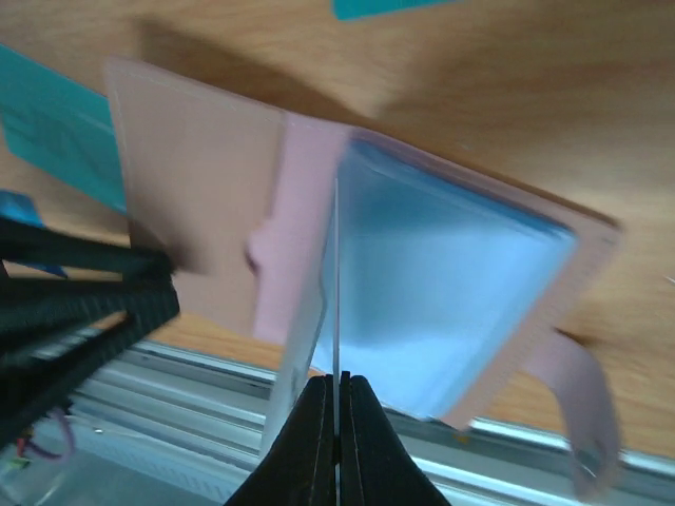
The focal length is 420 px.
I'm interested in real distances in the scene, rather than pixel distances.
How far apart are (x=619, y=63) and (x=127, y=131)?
141 millimetres

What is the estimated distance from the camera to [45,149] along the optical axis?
0.604 ft

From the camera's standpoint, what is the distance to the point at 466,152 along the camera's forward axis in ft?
0.380

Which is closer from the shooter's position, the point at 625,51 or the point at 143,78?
the point at 625,51

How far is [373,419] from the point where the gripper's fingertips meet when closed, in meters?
0.027

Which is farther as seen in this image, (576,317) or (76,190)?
(76,190)

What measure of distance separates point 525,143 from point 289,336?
4.12 inches

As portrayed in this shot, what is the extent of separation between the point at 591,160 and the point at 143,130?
0.133 metres

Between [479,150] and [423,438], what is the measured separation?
15.4 cm

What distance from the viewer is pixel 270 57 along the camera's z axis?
0.122 metres

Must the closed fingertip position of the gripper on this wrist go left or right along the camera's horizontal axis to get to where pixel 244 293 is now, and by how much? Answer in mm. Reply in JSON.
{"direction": "left", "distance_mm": 37}

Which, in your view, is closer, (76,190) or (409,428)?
(76,190)

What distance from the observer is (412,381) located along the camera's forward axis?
15.5 centimetres

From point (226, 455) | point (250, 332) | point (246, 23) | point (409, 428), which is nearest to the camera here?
point (246, 23)

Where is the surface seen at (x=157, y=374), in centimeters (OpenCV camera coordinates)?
(-11.7, 8.3, 27.4)

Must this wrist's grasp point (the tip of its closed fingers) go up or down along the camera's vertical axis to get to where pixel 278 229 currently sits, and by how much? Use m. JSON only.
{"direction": "up", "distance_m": 0.041}

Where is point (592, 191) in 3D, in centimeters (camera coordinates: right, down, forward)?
(6.8, -1.6, 10.9)

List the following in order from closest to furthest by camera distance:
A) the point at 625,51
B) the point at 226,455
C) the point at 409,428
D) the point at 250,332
the point at 625,51, the point at 250,332, the point at 409,428, the point at 226,455

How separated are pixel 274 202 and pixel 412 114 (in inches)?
2.06

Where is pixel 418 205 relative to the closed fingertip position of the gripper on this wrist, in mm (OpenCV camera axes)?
(23, -47, 24)

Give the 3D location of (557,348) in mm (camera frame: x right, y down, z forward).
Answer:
(75, 33, 138)

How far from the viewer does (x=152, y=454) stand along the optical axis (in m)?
0.325

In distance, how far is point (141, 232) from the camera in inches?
6.45

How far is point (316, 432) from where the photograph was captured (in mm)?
67

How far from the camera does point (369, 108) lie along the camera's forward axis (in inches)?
4.70

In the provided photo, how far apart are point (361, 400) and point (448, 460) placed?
0.148 metres

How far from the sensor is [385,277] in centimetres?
13.5
